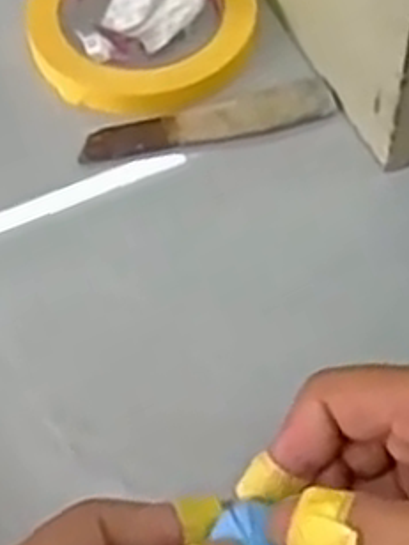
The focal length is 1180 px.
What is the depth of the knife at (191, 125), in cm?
54.3
